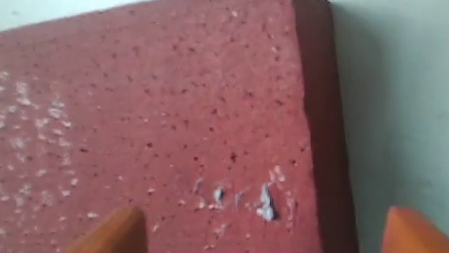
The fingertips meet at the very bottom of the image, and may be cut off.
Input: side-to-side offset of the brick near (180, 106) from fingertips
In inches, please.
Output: 1.2 left
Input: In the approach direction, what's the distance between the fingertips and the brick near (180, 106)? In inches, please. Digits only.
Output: 2.4
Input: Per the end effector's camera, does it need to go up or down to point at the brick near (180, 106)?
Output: up
